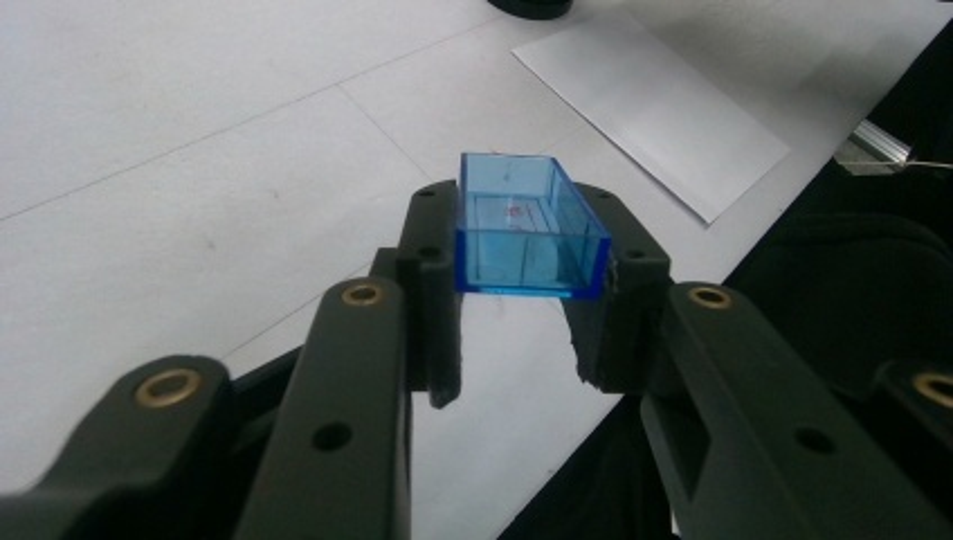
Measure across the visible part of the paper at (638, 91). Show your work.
True size ≈ 14.7 cm
Edge pixels: (566, 29), (749, 186)
Size in pixels = √((749 − 566)² + (186 − 29)²) = 241 px
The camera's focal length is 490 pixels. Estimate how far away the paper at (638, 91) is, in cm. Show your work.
Distance = focal length × true size / size in pixels = 490 × 14.7 / 241 = 29.9 cm
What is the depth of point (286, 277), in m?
0.190
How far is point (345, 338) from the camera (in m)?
0.069
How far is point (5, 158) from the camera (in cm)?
18.8
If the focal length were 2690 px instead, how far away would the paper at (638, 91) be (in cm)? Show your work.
Distance = focal length × true size / size in pixels = 2690 × 14.7 / 241 = 164.1 cm
